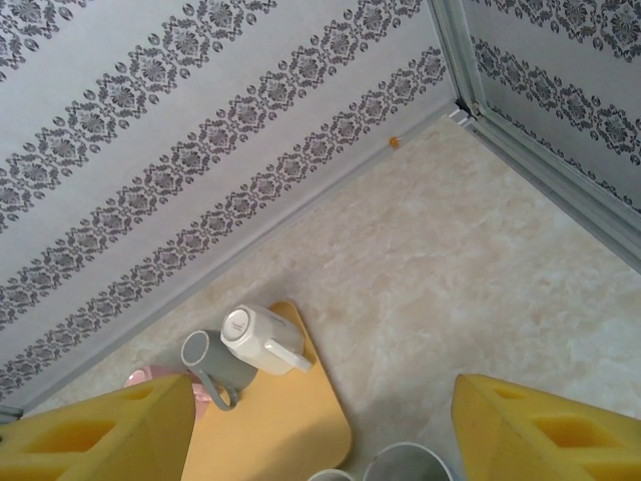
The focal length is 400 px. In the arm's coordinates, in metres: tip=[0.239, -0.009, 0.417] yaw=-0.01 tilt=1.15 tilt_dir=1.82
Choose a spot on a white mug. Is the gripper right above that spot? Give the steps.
White mug: at (263, 340)
Going straight down, the gripper lands: below the image
Gap right in the image ≈ -0.265 m
Gap up in the image ≈ 0.179 m
Image right, in the arm's axes = (cos(yaw), sin(yaw)) = (cos(-0.01), sin(-0.01)) = (1.000, -0.010)
Image up, in the arm's axes = (-sin(yaw), cos(yaw)) = (0.010, 1.000)
Move = gap right × image right + gap up × image up = -0.265 × (1.000, -0.010) + 0.179 × (0.010, 1.000) = (-0.263, 0.182) m
Goal = tip + move = (0.239, -0.009) + (-0.263, 0.182) = (-0.024, 0.173) m
Distance to move = √((-0.263)² + 0.182²) = 0.320 m
Lined up (within 0.02 m)? 0.320 ≥ 0.02, so no
